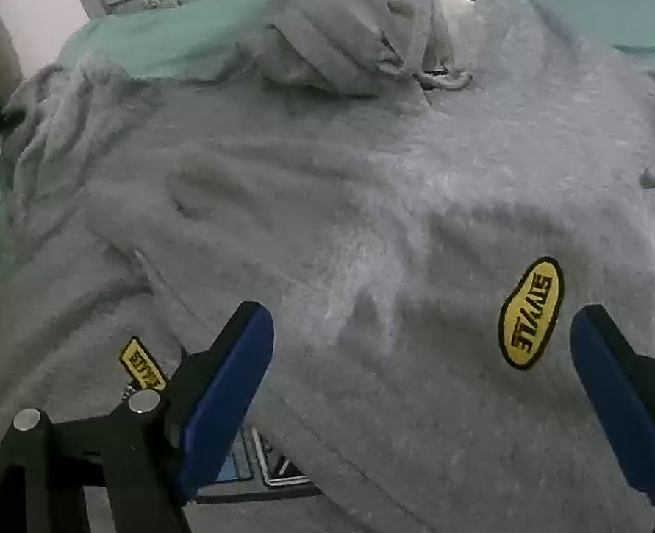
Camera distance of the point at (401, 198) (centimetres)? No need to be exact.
24 centimetres
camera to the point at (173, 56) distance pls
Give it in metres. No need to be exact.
0.44 metres
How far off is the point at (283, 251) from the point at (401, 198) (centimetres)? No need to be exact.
7 centimetres
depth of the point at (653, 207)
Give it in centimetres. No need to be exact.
16 centimetres
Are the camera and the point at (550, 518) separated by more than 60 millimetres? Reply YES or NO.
YES
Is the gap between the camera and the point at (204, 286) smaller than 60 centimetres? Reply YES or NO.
YES
